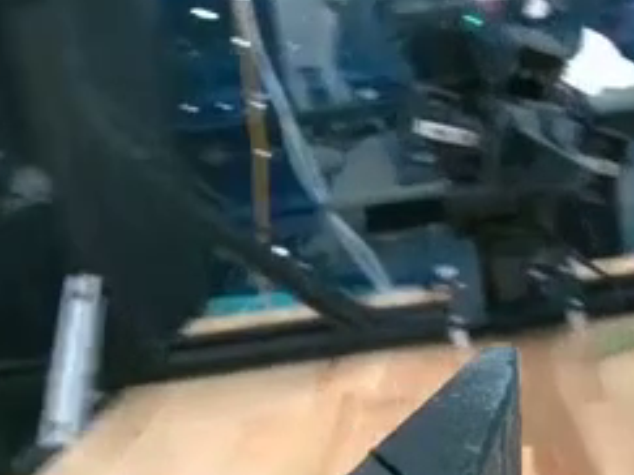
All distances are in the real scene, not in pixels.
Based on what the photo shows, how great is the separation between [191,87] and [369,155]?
8.115ft

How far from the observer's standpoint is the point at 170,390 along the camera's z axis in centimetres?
81.1

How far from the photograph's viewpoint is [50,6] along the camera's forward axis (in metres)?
0.774

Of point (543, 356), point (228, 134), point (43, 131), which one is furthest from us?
point (228, 134)

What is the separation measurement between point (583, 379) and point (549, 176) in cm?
16.3

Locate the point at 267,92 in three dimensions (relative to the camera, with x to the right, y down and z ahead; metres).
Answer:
(-0.189, -0.622, 3.803)

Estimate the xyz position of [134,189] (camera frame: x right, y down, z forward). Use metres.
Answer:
(-0.155, -0.043, 0.821)

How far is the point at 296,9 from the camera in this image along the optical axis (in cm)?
376.1

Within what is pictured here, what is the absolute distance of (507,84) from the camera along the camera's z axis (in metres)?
0.616

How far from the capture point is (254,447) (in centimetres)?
64.6

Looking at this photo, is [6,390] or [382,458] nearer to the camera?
[382,458]

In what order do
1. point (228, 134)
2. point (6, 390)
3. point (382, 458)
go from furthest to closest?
point (228, 134), point (6, 390), point (382, 458)

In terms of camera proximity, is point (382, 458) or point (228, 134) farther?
point (228, 134)

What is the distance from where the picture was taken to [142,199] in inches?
32.94

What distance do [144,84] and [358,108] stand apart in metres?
0.868

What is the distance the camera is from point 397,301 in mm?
894

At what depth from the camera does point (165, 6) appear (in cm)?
382.9

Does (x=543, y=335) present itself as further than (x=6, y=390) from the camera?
No

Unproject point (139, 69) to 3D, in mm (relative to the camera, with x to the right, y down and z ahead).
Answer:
(-671, -672, 3650)

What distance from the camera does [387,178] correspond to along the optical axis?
128.8 centimetres

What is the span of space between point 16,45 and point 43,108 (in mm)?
54

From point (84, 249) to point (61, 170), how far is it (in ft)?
0.232

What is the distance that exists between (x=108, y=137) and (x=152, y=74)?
3092 millimetres
